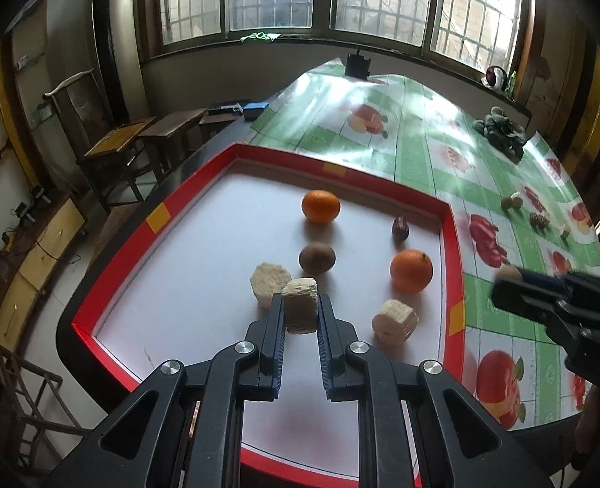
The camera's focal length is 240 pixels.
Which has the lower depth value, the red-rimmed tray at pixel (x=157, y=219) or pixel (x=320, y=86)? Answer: The red-rimmed tray at pixel (x=157, y=219).
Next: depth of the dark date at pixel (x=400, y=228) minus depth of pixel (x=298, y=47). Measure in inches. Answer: Approximately -33.1in.
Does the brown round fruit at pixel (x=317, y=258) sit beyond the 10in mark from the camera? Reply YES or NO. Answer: NO.
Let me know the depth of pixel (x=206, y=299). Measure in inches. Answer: Approximately 6.7in.
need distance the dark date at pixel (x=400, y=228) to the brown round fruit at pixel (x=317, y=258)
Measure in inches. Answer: Approximately 3.6in.
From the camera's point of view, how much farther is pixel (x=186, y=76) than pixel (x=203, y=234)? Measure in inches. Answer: Approximately 41.3in.
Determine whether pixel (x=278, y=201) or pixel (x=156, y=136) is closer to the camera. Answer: Pixel (x=278, y=201).
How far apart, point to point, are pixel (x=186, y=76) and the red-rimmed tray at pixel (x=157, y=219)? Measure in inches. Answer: Approximately 67.1in.
